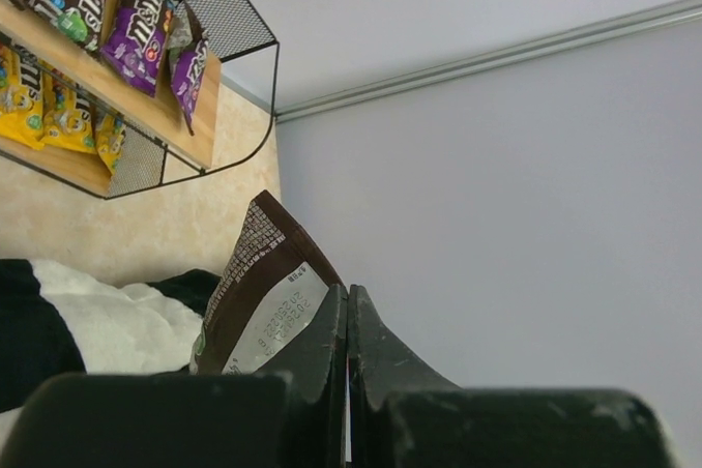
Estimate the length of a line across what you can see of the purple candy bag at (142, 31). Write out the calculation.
Physical size ≈ 4.8 cm
Endpoints: (114, 24), (166, 38)
Apparent size = √((166 - 114)² + (38 - 24)²) = 54 px
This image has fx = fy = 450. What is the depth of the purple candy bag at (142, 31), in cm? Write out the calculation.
Distance = focal length · physical size / apparent size = 450 · 4.8 / 54 = 40.0 cm
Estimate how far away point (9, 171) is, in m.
0.46
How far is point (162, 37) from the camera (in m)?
0.42
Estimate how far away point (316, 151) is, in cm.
106.9
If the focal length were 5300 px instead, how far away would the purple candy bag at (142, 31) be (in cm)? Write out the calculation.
Distance = focal length · physical size / apparent size = 5300 · 4.8 / 54 = 471.1 cm
